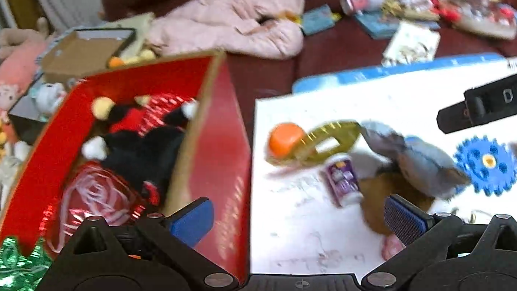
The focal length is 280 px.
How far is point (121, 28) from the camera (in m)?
0.778
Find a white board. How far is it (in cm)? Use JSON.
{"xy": [400, 104], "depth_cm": 52.5}
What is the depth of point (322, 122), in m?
0.523
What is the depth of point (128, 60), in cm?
64.8
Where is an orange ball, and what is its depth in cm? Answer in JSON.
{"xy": [285, 137], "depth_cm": 44.4}
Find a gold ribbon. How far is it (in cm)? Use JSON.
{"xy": [326, 137], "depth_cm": 35.7}
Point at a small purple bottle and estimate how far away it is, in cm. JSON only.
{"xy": [343, 180], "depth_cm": 38.2}
